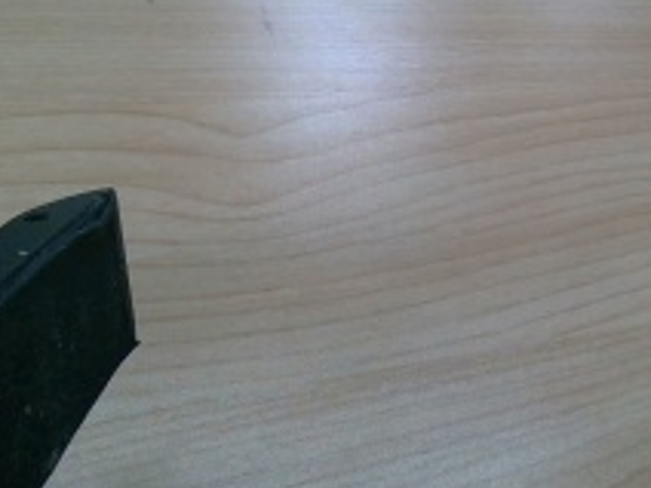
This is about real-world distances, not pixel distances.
Operator: Measure how far the spot at pixel (204, 38) and the spot at pixel (194, 26) are from each other. A rough figure will do.
Robot: 7 mm.
Operator: ok so the spot at pixel (250, 173) and the spot at pixel (81, 434), which one is further away from the camera in this shot
Robot: The spot at pixel (250, 173).
Operator: Work out whether the spot at pixel (204, 38) or the spot at pixel (363, 437) is the more distant one.
Robot: The spot at pixel (204, 38).
Operator: Let me know the depth of the spot at pixel (409, 65). A rough figure will do.
Robot: 202 mm.
